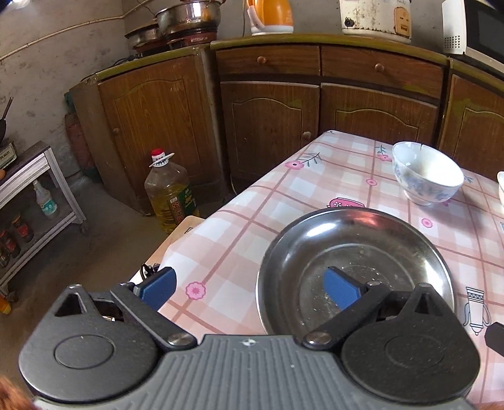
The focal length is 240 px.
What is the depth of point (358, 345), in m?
0.054
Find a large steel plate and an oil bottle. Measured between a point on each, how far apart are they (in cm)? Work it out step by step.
Large steel plate: at (362, 252), depth ≈ 24.9 cm
Oil bottle: at (170, 192), depth ≈ 82.2 cm
Offset in the image plane ≈ 44.1 cm
Depth offset = 82.2 − 24.9 = 57.3 cm
Total distance = √(offset in the image plane² + depth offset²) = √(44.1² + 57.3²) = 72.3 cm
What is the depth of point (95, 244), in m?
0.951
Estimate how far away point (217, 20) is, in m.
0.767
